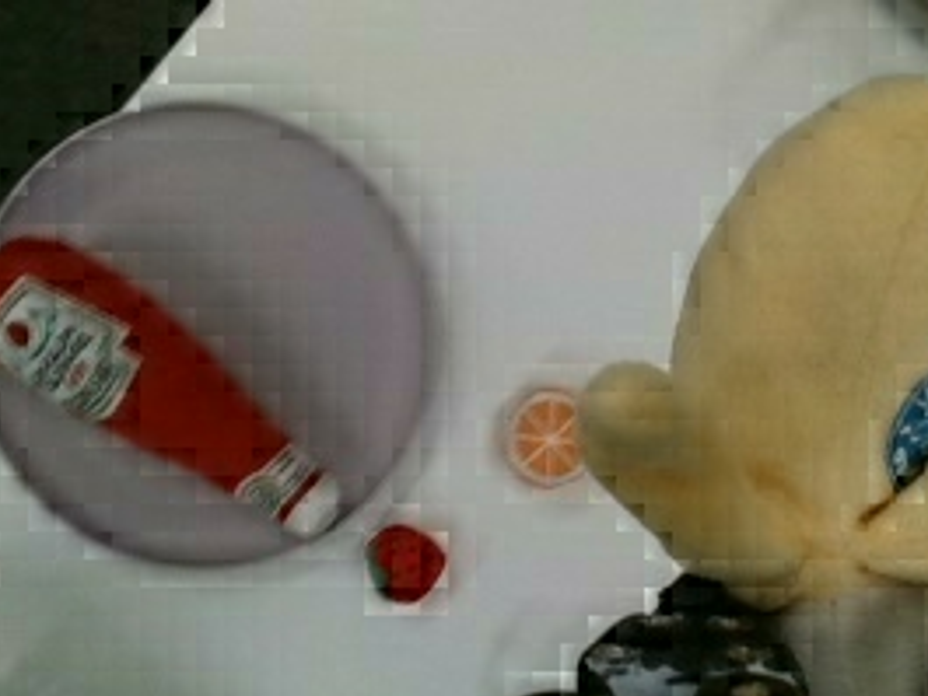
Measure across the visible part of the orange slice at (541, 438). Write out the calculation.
Real span ≈ 5.1 cm
Opposite edges: (537, 393), (547, 484)
Span in pixels = √((547 - 537)² + (484 - 393)²) = 92 px
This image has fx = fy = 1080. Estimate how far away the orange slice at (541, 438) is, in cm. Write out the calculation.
Distance = focal length · real span / span in pixels = 1080 · 5.1 / 92 = 59.9 cm
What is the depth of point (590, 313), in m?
0.601
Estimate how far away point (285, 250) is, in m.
0.592
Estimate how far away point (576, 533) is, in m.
0.599
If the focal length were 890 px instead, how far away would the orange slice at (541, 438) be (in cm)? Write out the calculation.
Distance = focal length · real span / span in pixels = 890 · 5.1 / 92 = 49.3 cm
